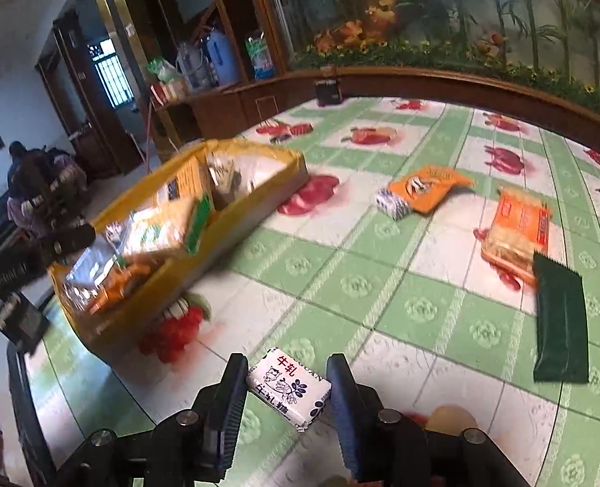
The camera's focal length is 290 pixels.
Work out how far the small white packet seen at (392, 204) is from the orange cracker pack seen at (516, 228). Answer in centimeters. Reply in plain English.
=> The distance of the small white packet seen at (392, 204) from the orange cracker pack seen at (516, 228) is about 12 cm.
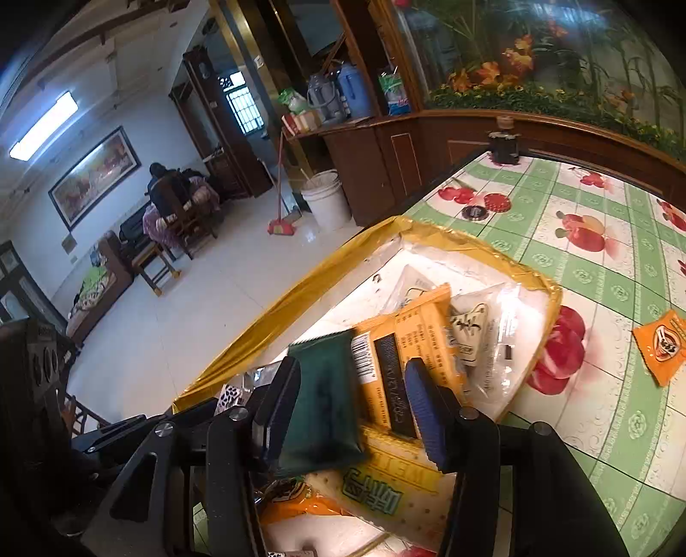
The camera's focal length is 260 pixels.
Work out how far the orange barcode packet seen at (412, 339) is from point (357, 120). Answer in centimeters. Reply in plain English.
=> The distance of the orange barcode packet seen at (412, 339) from point (357, 120) is about 152 cm.
